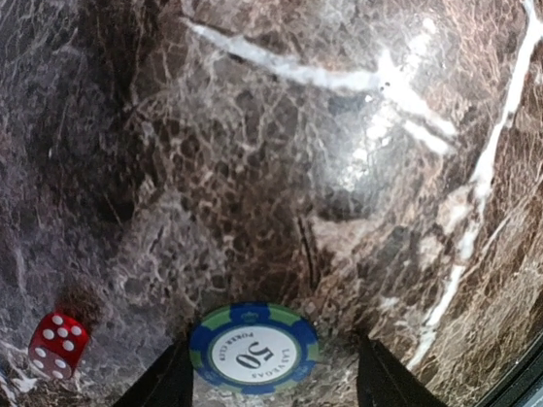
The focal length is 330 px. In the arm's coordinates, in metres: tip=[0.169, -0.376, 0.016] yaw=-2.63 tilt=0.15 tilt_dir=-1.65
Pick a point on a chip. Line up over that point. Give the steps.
Chip: at (254, 349)
Going straight down, the gripper lands at: (275, 359)
Error right in the picture ≈ -0.006 m
Error up in the picture ≈ 0.006 m
Picture right, in the arm's axes = (cos(yaw), sin(yaw)) = (cos(-2.63), sin(-2.63)) = (-0.872, -0.490)
Picture up, in the arm's axes = (-sin(yaw), cos(yaw)) = (0.490, -0.872)
Move = error right * picture right + error up * picture up = -0.006 * (-0.872, -0.490) + 0.006 * (0.490, -0.872) = (0.008, -0.002) m
Target = tip + move = (0.169, -0.376) + (0.008, -0.002) = (0.177, -0.378) m
Length of the move = sqrt(0.008^2 + (-0.002)^2) = 0.008 m
Lined up before the move (within 0.02 m)? 0.008 < 0.02, so yes
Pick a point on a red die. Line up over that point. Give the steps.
Red die: at (58, 342)
Going straight down, the gripper lands at: (275, 359)
Error right in the picture ≈ -0.064 m
Error up in the picture ≈ 0.013 m
Picture right, in the arm's axes = (cos(yaw), sin(yaw)) = (cos(-2.63), sin(-2.63)) = (-0.872, -0.490)
Picture up, in the arm's axes = (-sin(yaw), cos(yaw)) = (0.490, -0.872)
Move = error right * picture right + error up * picture up = -0.064 * (-0.872, -0.490) + 0.013 * (0.490, -0.872) = (0.062, 0.020) m
Target = tip + move = (0.169, -0.376) + (0.062, 0.020) = (0.231, -0.356) m
Length of the move = sqrt(0.062^2 + 0.020^2) = 0.065 m
Lined up before the move (within 0.02 m)? 0.065 >= 0.02, so no
